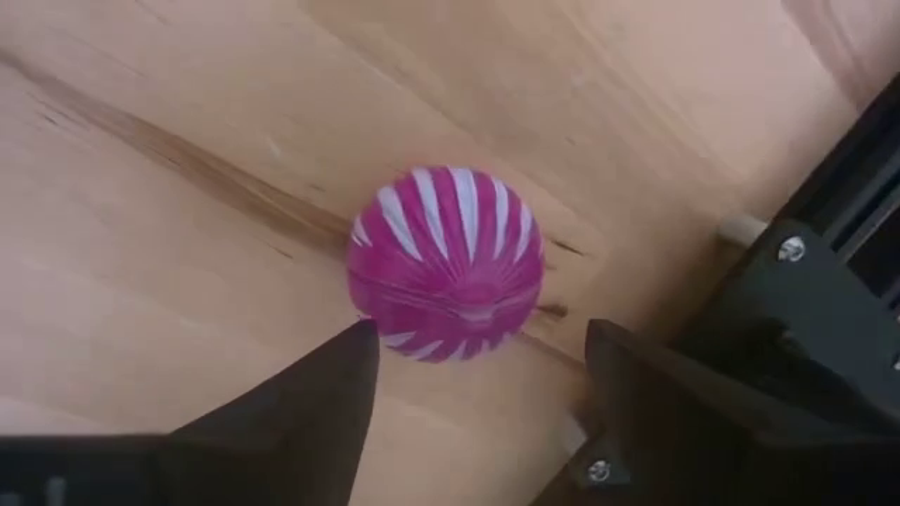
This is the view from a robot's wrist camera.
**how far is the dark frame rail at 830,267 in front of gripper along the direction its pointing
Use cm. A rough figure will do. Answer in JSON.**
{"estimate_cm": 6}

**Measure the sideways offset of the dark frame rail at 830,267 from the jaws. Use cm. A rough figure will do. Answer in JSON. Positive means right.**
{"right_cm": 14}

